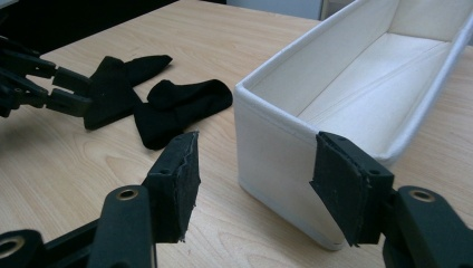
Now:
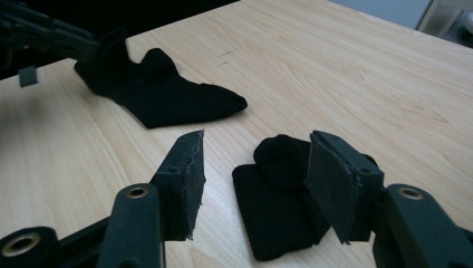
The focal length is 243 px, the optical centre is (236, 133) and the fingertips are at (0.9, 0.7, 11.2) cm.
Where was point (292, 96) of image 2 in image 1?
[183, 66]
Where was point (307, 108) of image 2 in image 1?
[192, 71]
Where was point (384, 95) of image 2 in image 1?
[247, 54]
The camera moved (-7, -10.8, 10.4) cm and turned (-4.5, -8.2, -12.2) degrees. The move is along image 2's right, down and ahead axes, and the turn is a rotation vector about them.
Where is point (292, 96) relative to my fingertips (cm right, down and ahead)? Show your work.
In image 1: (183, 66)
Lens distortion: small
Corrected for the turn = (183, 66) rotated by (4.5, 8.2, 12.2) degrees = (235, 40)
Disparity in x = 235 - 292 = -57 px
Pixels from centre = 235 - 236 = -1 px
Depth = (focal length * move right - pixels from centre * move ahead) / disparity = (243 * (-7) - (-1) * 10.4) / (-57) = (-1701 - (-10.4)) / (-57) = -1690.6 / (-57) = 29.7 cm
Right of the camera = (x - centre x) * depth / focal length = (292 - 236) * 29.7 / 243 = 6.8 cm
Down from the camera = (y - centre y) * depth / focal length = (96 - 133) * 29.7 / 243 = -4.5 cm
From the fingertips = (right, down, depth) - fingertips = (6.8, -4.5, 29.7) - (0.9, 0.7, 11.2) = (5.9, -5.2, 18.5) cm
Would the fingertips close on that exact spot? no
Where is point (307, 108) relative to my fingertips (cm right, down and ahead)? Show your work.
In image 1: (192, 71)
Lens distortion: small
Corrected for the turn = (192, 71) rotated by (4.5, 8.2, 12.2) degrees = (243, 47)
Disparity in x = 243 - 307 = -64 px
Pixels from centre = 243 - 236 = 7 px
Depth = (focal length * move right - pixels from centre * move ahead) / disparity = (243 * (-7) - 7 * 10.4) / (-64) = (-1701 - 72.8) / (-64) = -1773.8 / (-64) = 27.7 cm
Right of the camera = (x - centre x) * depth / focal length = (307 - 236) * 27.7 / 243 = 8.1 cm
Down from the camera = (y - centre y) * depth / focal length = (108 - 133) * 27.7 / 243 = -2.8 cm
From the fingertips = (right, down, depth) - fingertips = (8.1, -2.8, 27.7) - (0.9, 0.7, 11.2) = (7.2, -3.5, 16.5) cm
Would the fingertips close on that exact spot? no
